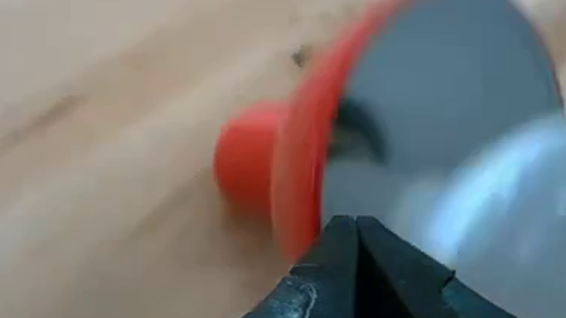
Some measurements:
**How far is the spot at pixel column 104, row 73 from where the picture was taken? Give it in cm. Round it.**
about 25cm

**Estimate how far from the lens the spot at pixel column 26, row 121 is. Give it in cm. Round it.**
about 23cm

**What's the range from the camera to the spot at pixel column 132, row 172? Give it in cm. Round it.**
about 24cm

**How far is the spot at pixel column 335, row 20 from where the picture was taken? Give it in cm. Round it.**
about 30cm

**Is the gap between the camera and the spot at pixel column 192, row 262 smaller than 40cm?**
yep

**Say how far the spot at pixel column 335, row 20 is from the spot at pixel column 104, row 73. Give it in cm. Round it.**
about 14cm

